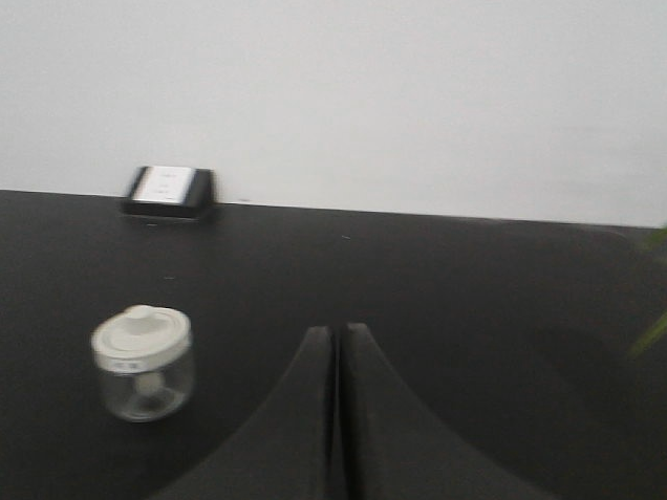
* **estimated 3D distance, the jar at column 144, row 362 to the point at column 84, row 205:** 0.668 m
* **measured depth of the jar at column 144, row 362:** 0.445 m
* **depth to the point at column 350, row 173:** 0.941 m
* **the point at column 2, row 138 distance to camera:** 1.048 m
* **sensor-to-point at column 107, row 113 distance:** 0.980 m
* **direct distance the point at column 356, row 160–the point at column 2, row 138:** 0.723 m
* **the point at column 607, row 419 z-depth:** 0.486 m
